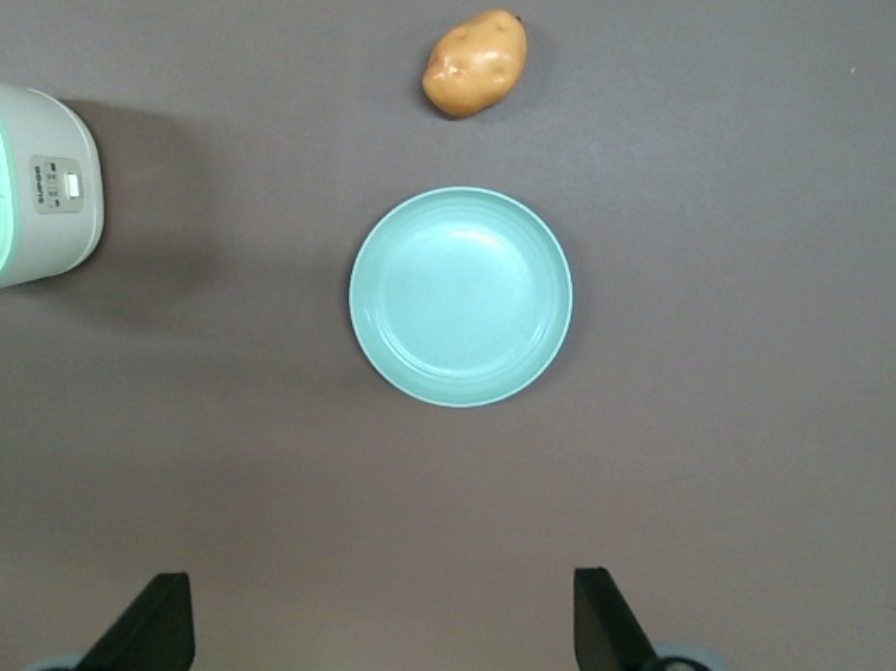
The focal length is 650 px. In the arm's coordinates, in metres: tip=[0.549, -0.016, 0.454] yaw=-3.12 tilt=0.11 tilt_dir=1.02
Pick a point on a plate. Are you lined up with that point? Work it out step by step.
Plate: pixel (462, 280)
Where the gripper would land: (450, 293)
Offset right in the picture: about 0.010 m
Offset up in the picture: about 0.011 m
Picture right, in the arm's axes = (cos(yaw), sin(yaw)) = (cos(-3.12), sin(-3.12)) = (-1.000, -0.022)
Picture up, in the arm's axes = (-sin(yaw), cos(yaw)) = (0.022, -1.000)
Move = offset right * picture right + offset up * picture up = 0.010 * (-1.000, -0.022) + 0.011 * (0.022, -1.000) = (-0.010, -0.011) m
New position = tip + move = (0.549, -0.016) + (-0.010, -0.011) = (0.539, -0.027) m
Distance to move = sqrt((-0.010)^2 + (-0.011)^2) = 0.015 m
Lined up (within 0.02 m)? 0.015 < 0.02, so yes
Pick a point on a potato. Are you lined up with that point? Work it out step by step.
Potato: pixel (477, 62)
Where the gripper would land: (450, 293)
Offset right in the picture: about 0.026 m
Offset up in the picture: about 0.188 m
Picture right, in the arm's axes = (cos(yaw), sin(yaw)) = (cos(-3.12), sin(-3.12)) = (-1.000, -0.022)
Picture up, in the arm's axes = (-sin(yaw), cos(yaw)) = (0.022, -1.000)
Move = offset right * picture right + offset up * picture up = 0.026 * (-1.000, -0.022) + 0.188 * (0.022, -1.000) = (-0.022, -0.189) m
New position = tip + move = (0.549, -0.016) + (-0.022, -0.189) = (0.527, -0.205) m
Distance to move = sqrt((-0.022)^2 + (-0.189)^2) = 0.190 m
Lined up (within 0.02 m)? 0.190 >= 0.02, so no
